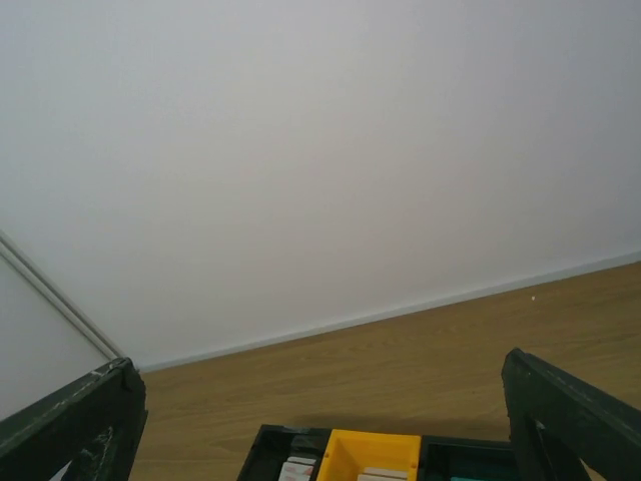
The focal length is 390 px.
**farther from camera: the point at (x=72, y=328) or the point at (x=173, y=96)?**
The point at (x=72, y=328) is further away.

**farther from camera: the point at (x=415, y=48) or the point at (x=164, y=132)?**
The point at (x=164, y=132) is further away.

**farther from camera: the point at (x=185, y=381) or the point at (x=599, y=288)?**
The point at (x=185, y=381) is further away.

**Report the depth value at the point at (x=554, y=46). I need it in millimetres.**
It's 484 mm away.

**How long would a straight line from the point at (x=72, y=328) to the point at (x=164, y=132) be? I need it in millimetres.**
It's about 587 mm.

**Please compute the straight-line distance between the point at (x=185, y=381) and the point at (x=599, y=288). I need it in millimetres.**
I get 816 mm.

